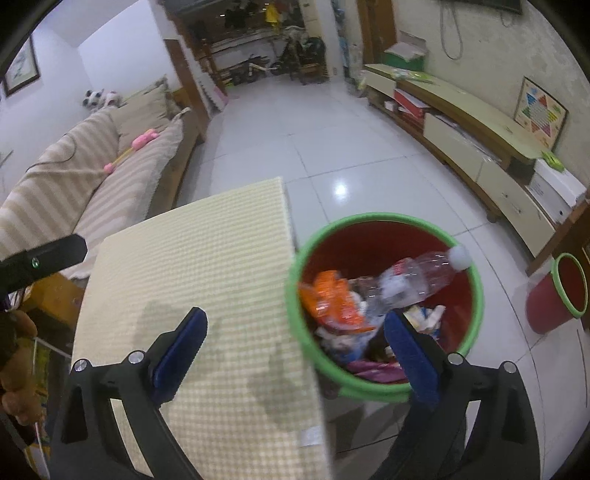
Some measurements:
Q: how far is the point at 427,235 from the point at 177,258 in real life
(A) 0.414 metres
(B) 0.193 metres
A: A
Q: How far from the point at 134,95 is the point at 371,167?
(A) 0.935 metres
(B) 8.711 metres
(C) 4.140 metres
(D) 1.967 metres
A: D
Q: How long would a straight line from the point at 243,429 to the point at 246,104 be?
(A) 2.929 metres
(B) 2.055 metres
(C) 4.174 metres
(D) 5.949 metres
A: A
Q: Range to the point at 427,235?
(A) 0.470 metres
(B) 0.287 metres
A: B
